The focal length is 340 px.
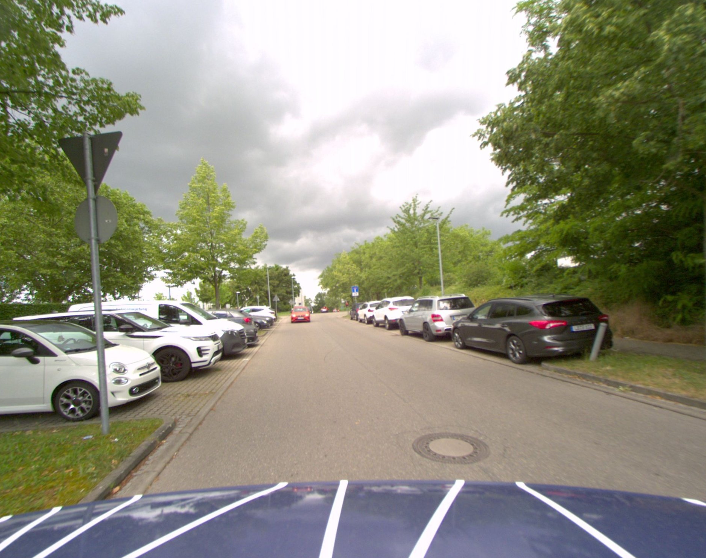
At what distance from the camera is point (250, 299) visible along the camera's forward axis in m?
67.2

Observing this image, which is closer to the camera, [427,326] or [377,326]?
[427,326]

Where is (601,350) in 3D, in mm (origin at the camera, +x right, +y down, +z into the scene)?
(4557, 1325, 6330)

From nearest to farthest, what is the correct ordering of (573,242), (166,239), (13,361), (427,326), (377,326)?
(13,361)
(573,242)
(427,326)
(166,239)
(377,326)

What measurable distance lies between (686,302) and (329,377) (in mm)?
8735

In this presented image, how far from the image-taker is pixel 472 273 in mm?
21000

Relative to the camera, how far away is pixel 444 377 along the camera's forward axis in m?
7.31

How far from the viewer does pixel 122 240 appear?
83.9ft

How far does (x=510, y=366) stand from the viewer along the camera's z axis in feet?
26.0

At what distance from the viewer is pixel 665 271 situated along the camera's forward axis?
28.6 feet

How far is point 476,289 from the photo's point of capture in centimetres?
2045

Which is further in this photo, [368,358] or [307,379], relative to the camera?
[368,358]

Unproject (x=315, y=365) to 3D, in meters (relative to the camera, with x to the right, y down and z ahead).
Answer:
(-1.03, 2.41, 9.30)

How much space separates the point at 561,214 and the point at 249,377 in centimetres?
743

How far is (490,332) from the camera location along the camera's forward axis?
8344 mm

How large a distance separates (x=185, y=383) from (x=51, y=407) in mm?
2973

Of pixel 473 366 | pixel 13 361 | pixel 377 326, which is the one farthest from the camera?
pixel 377 326

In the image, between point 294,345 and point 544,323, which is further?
point 294,345

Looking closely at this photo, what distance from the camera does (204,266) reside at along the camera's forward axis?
16.7 metres

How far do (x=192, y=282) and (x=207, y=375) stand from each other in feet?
31.5

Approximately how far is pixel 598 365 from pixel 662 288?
5640 mm

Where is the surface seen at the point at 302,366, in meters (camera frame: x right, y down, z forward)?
(-1.42, 2.43, 9.32)

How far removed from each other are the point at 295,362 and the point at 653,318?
9.70 m
